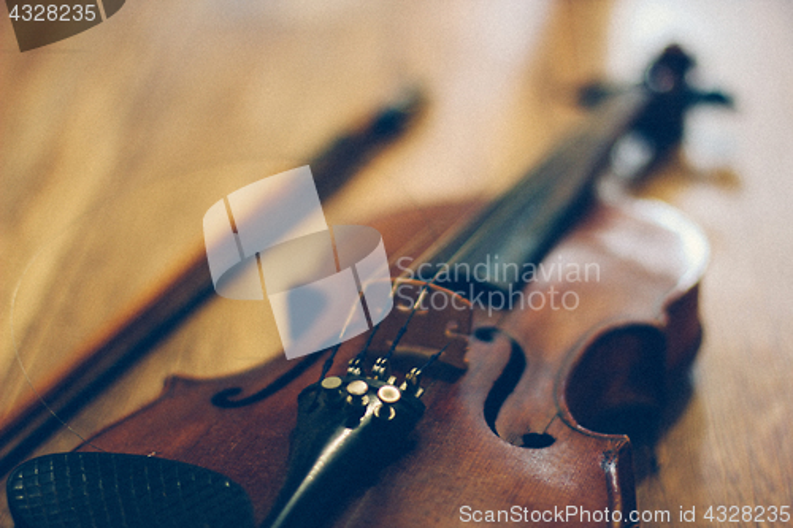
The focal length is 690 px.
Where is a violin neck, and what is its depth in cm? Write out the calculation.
Location: (535, 205)
Edges: (446, 286), (649, 94)
Size in the image = sqrt((649 - 446)^2 + (286 - 94)^2) = 279 px
True size ≈ 15.0 cm
Depth = focal length * true size / size in the image = 690 * 15.0 / 279 = 37.1 cm
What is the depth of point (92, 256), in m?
0.223
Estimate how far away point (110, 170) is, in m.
0.291
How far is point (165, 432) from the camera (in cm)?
22.2
